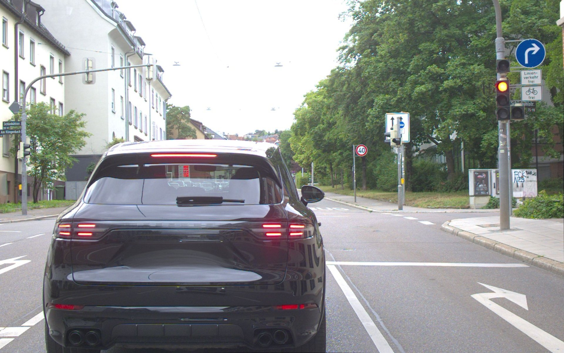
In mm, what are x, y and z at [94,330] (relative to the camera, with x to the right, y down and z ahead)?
(-1189, 1005, 6451)

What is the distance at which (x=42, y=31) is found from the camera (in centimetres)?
6019

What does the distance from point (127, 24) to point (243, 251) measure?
65.2 metres

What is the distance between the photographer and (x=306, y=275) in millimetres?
6556

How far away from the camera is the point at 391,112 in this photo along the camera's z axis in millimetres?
44839

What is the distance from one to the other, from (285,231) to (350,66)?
5448cm

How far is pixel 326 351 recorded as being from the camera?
7038 mm

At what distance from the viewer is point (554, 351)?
8241 mm

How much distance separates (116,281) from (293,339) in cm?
121

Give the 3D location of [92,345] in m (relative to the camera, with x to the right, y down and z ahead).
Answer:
(-1.26, 1.15, 6.79)

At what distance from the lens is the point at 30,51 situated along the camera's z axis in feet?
189

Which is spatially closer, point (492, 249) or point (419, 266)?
point (419, 266)

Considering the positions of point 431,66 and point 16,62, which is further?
point 16,62

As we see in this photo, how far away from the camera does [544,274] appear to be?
14.2m

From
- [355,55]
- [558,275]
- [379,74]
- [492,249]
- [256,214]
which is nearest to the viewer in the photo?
[256,214]

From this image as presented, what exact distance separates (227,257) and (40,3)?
61048 mm

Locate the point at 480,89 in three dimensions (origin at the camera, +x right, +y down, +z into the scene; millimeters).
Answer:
(8789, -3621, 44073)

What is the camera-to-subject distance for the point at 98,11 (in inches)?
2748

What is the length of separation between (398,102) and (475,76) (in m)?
4.50

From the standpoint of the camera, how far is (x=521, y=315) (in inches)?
404

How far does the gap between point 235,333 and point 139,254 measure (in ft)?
2.65

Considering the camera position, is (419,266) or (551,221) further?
(551,221)

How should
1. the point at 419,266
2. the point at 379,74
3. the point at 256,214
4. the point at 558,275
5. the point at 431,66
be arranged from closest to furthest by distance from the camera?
the point at 256,214 → the point at 558,275 → the point at 419,266 → the point at 431,66 → the point at 379,74
